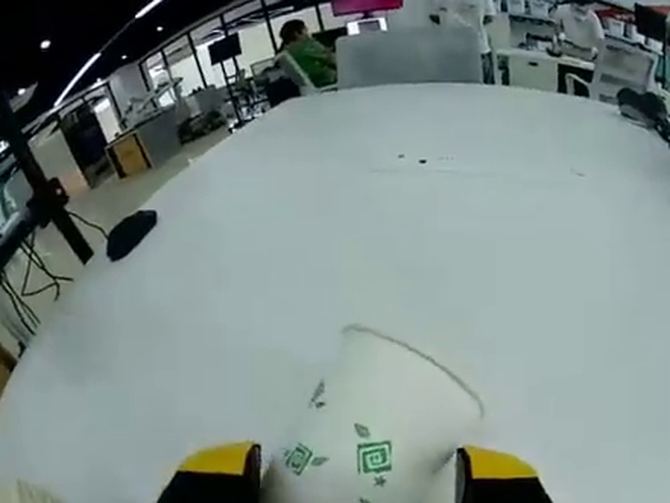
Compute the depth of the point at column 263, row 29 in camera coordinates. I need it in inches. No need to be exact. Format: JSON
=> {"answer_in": 180}
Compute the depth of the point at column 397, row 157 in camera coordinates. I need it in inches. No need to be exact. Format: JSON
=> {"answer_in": 16}
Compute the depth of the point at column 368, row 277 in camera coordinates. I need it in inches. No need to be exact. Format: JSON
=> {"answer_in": 9}
